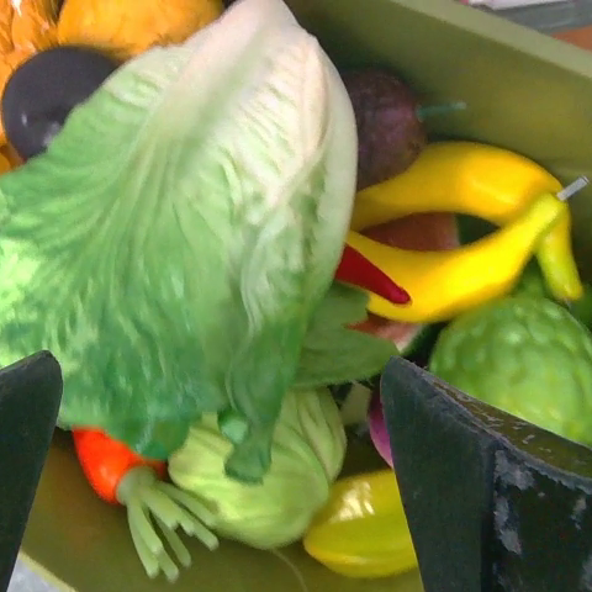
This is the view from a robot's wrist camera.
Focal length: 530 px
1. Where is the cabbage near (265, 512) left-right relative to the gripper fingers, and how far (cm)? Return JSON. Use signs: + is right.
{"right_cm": 1.8}
